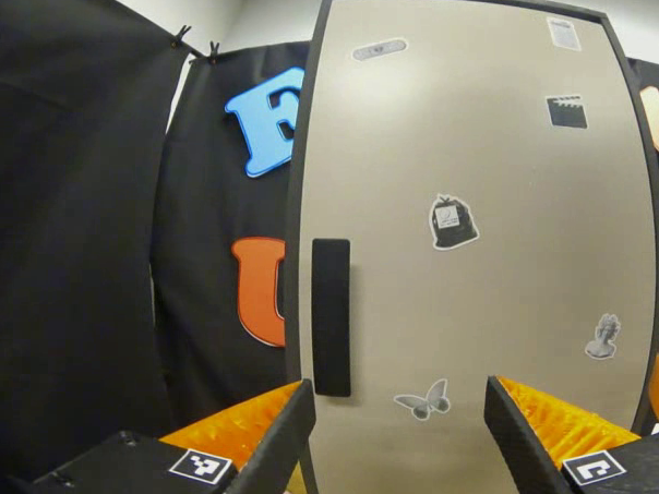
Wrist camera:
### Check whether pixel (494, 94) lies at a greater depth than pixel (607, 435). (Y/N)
Y

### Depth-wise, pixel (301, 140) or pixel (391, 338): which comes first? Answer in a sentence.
Between pixel (301, 140) and pixel (391, 338), the lens is nearest to pixel (391, 338).

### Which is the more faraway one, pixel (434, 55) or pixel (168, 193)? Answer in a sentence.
Of pixel (434, 55) and pixel (168, 193), the more remote from the camera is pixel (168, 193).

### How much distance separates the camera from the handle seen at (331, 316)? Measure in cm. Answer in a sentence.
From the lens, the handle seen at (331, 316) is about 31.0 centimetres away.

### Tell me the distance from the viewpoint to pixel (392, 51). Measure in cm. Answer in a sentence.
Pixel (392, 51) is at a depth of 33.6 centimetres.

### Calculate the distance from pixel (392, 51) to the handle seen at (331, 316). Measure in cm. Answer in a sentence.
The distance of pixel (392, 51) from the handle seen at (331, 316) is about 33.4 centimetres.

